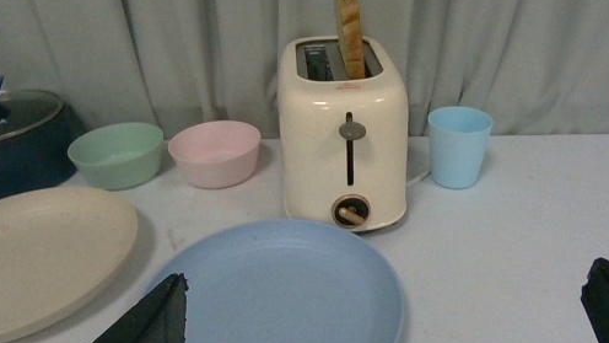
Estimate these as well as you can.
sideways move needed to align with the blue plate at 283,322?
A) left 1.8in
B) right 1.8in
Answer: A
In this wrist-cam shot, should you move up or down to point straight at the blue plate at 283,322?
A) down
B) up
Answer: A
